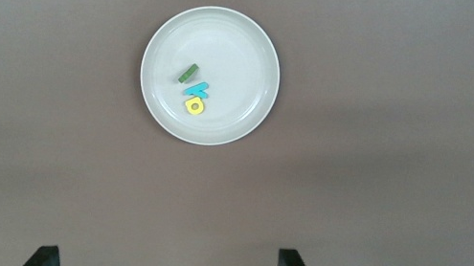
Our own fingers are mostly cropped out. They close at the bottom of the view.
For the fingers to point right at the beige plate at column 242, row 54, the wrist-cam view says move up.
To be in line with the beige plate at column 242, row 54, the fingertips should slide 0.08 m right.
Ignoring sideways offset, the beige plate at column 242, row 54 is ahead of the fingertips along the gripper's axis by 0.39 m.
